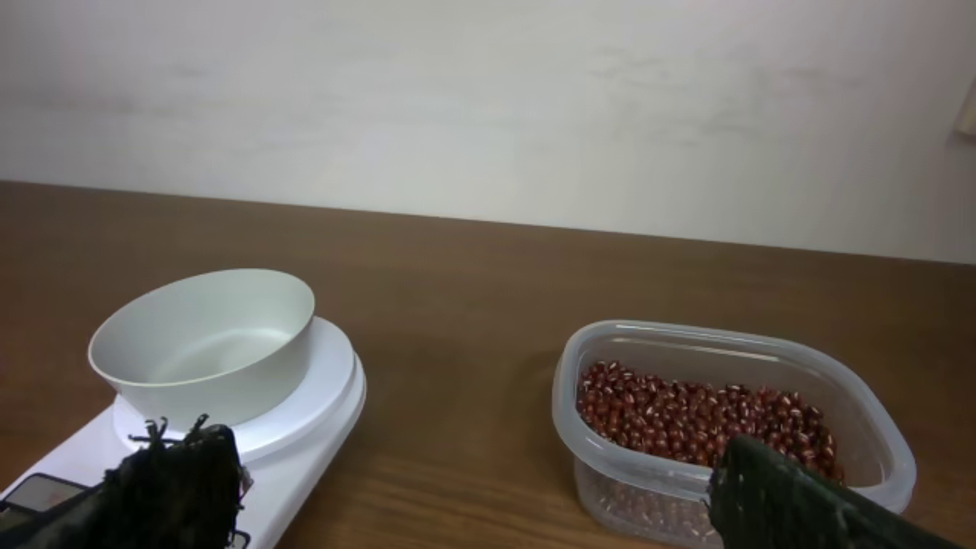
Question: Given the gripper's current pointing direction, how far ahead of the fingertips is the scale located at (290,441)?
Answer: 14.1 centimetres

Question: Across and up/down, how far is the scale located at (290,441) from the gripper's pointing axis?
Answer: 11.0 centimetres left, then 13.0 centimetres down

